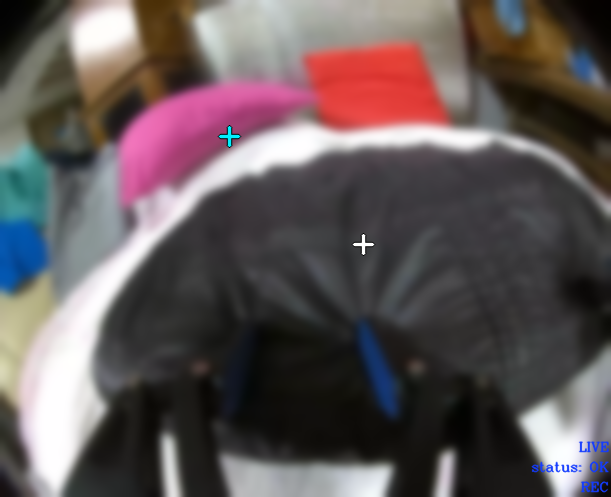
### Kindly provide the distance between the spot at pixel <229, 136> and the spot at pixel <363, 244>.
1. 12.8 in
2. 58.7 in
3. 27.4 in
1

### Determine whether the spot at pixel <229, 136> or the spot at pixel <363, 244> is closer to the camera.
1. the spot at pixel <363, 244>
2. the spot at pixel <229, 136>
1

